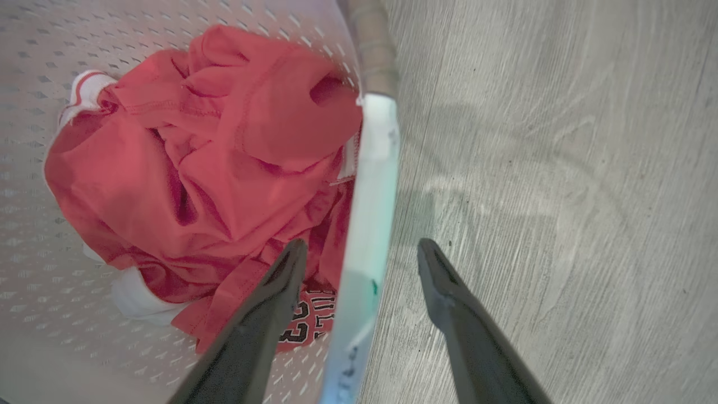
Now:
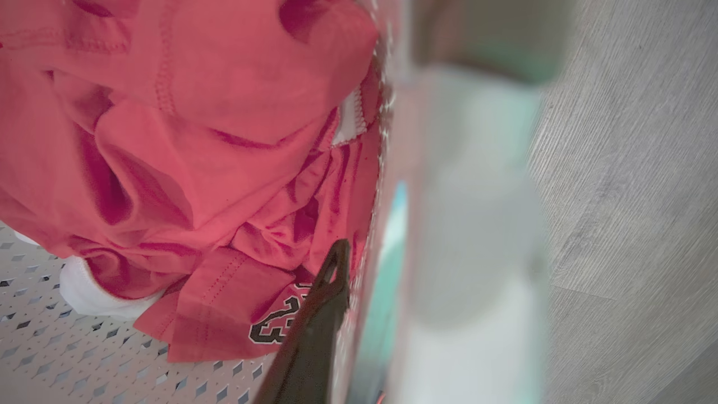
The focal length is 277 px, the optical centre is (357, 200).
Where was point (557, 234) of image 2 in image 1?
out of view
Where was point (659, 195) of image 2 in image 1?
out of view
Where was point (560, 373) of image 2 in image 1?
out of view
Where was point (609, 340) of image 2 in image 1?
out of view
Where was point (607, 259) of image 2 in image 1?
out of view
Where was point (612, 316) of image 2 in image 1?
out of view
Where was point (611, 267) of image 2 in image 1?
out of view
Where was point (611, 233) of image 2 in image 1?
out of view
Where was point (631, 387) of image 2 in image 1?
out of view
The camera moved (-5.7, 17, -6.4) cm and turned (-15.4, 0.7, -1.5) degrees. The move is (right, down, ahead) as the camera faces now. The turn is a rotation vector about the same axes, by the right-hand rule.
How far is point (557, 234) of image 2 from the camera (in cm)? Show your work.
In image 1: out of view, so can't triangulate
Depth ≈ 35.2 cm
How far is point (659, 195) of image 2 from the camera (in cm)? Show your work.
In image 1: out of view, so can't triangulate
Depth ≈ 31.7 cm
